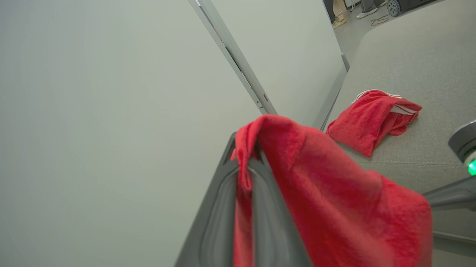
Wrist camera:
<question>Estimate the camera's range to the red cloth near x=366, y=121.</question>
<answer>I'd say 433 millimetres.</answer>
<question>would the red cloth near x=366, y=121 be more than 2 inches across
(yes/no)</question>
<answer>Yes</answer>
